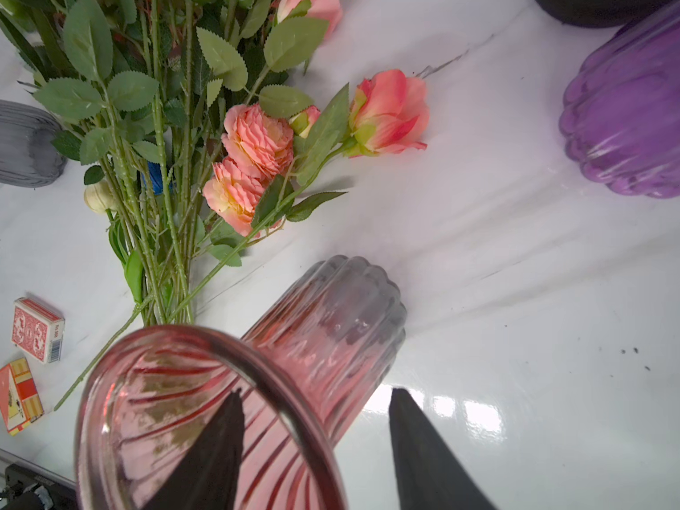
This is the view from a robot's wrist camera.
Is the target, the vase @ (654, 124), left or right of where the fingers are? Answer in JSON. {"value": "right"}
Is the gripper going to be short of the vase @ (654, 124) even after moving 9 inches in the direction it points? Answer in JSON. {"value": false}
